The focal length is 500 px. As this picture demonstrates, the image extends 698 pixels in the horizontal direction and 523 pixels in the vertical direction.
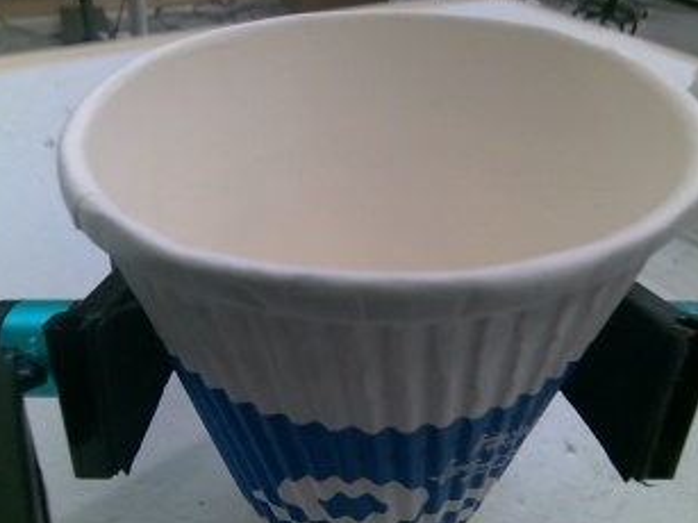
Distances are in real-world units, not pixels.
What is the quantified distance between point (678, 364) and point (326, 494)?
0.052 metres

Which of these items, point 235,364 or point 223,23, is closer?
point 235,364

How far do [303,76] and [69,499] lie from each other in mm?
111

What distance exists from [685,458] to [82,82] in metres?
0.323

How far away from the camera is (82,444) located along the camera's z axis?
0.073 meters

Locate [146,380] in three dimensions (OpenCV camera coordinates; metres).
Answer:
(-0.034, 0.020, 0.081)

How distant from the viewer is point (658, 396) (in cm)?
7.3

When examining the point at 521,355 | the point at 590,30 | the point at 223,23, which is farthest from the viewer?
the point at 223,23

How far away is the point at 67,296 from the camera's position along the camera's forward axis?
0.158 m

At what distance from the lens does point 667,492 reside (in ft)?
0.471

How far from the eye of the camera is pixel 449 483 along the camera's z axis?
0.073 metres

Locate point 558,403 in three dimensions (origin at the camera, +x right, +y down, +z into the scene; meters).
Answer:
(0.065, 0.045, 0.160)

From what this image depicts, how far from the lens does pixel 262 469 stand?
0.072 meters

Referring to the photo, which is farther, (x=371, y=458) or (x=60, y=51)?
(x=60, y=51)

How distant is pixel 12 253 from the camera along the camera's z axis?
16.8cm

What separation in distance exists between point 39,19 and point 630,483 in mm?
2445

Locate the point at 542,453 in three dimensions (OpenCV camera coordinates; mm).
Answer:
(55, 55, 145)

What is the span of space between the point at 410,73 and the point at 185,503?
4.33 inches

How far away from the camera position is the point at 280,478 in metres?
0.072

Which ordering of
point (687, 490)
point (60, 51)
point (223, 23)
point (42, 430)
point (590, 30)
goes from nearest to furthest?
1. point (42, 430)
2. point (687, 490)
3. point (60, 51)
4. point (590, 30)
5. point (223, 23)

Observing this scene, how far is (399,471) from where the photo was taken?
66mm

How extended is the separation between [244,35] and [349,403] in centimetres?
6.4

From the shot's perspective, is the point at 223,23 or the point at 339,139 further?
the point at 223,23
